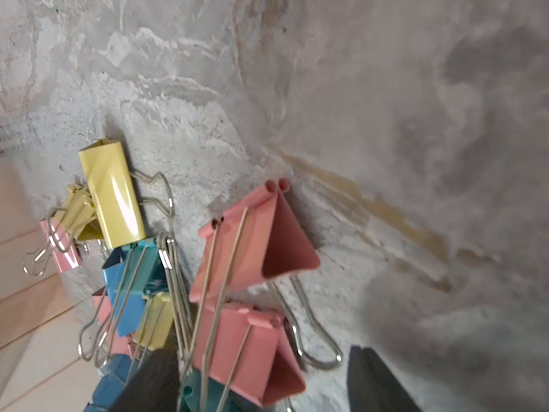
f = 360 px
Query: Would the hand remain short of the pink binder clip at (251, 343) following a 42 mm forward move along its axis? Reply YES or NO.
Result: NO
Query: Is the closest approach of the TCP's axis to the pink binder clip at (251, 343) within 10 mm? Reply YES or NO.
Result: NO
